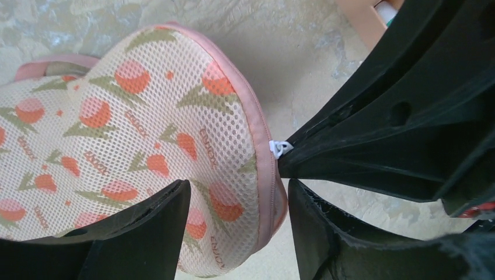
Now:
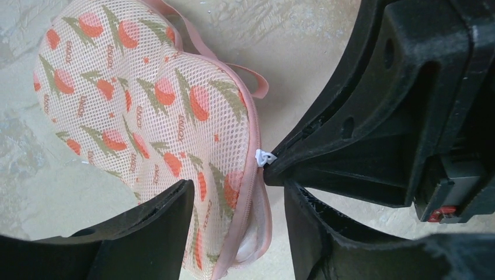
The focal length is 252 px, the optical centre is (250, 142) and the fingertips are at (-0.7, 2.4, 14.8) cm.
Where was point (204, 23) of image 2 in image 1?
[168, 12]
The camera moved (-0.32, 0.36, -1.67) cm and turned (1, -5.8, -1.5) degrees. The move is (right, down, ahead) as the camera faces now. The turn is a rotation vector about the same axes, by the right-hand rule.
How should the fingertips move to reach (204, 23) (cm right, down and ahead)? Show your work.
In image 1: (168, 12)
Lens distortion: small
With the camera's turn undone = (168, 12) rotated by (-1, 5.8, 1.5) degrees = (199, 19)
Shift in x = 199 − 204 = -5 px, too small to triangulate
Depth ≈ 28.6 cm
Right of the camera = (x − centre x) × depth / focal length = (204 − 250) × 28.6 / 252 = -5.2 cm
Down from the camera = (y − centre y) × depth / focal length = (23 − 142) × 28.6 / 252 = -13.5 cm
From the fingertips = (right, down, depth) − fingertips = (-5.2, -13.5, 28.6) − (-0.7, 2.4, 14.8) = (-4.5, -15.9, 13.8) cm
Is that point where the fingertips would close? no
